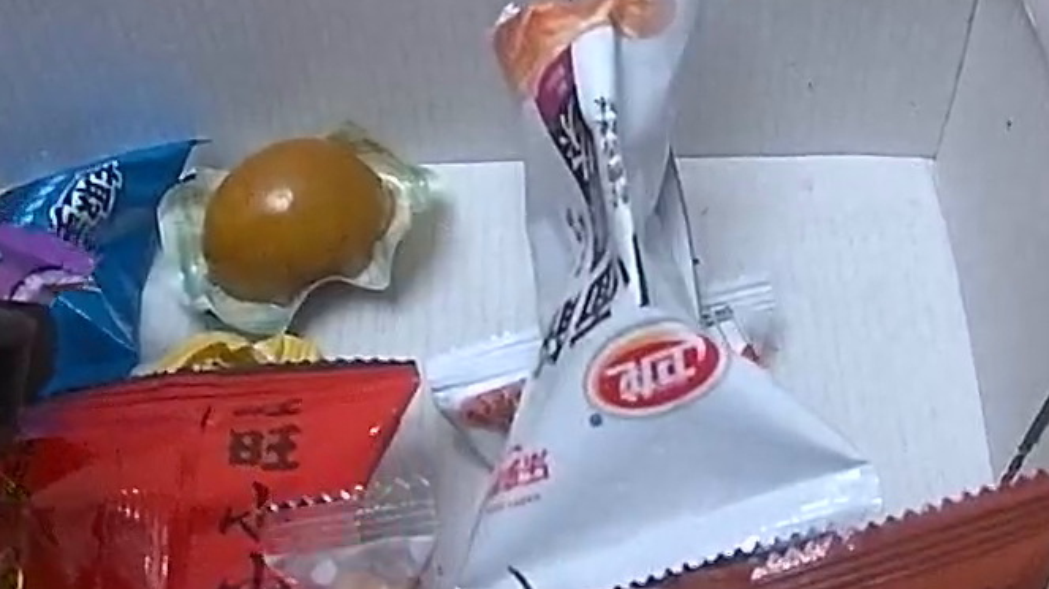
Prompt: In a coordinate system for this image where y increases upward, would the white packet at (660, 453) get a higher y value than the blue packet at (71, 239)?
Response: no

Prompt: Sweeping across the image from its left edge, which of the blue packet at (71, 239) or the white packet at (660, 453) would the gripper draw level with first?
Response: the blue packet

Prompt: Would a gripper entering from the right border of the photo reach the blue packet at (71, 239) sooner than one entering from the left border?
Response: no

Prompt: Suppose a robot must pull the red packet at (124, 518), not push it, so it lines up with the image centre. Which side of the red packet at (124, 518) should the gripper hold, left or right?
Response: right

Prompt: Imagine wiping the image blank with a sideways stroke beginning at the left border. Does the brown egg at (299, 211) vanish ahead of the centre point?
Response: yes

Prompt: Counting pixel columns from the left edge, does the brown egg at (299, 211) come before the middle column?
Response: yes

